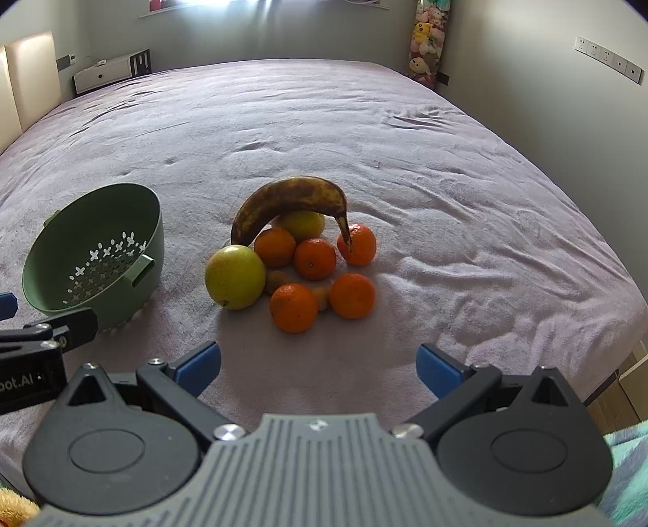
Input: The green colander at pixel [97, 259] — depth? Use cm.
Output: 34.6 cm
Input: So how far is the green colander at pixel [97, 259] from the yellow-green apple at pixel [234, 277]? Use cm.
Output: 23.6 cm
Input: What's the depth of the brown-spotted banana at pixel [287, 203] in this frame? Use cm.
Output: 33.0 cm
